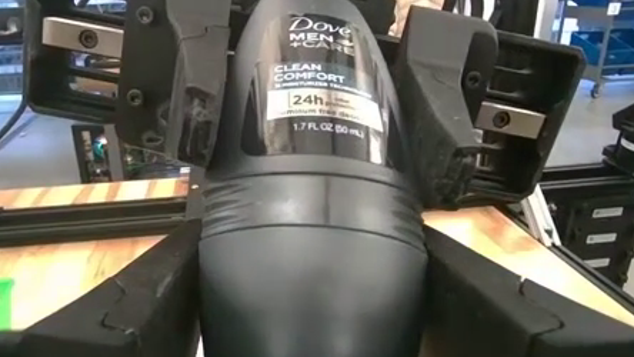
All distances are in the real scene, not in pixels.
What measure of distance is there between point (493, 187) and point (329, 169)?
0.112 m

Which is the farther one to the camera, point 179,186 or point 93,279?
point 179,186

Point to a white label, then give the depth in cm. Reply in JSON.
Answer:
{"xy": [340, 107], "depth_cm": 9.3}

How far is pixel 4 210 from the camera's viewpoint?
0.604 m

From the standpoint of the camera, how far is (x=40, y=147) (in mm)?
3199

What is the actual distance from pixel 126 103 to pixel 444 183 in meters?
0.099

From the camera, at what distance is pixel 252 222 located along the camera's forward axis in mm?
82

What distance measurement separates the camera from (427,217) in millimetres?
643

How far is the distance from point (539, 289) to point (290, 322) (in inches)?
1.54

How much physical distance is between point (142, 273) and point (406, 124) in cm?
6.9

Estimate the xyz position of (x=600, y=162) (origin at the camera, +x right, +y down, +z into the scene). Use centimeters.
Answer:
(43.6, -2.7, 76.4)

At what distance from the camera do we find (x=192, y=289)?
0.086m

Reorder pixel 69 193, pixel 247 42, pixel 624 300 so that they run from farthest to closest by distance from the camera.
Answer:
1. pixel 69 193
2. pixel 624 300
3. pixel 247 42

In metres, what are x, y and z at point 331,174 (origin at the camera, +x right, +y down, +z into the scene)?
(0.002, -0.001, 0.085)

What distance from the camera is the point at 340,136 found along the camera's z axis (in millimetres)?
89

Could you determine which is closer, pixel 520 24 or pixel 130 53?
pixel 130 53

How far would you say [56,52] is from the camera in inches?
5.72

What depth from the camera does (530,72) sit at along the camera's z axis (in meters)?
0.172
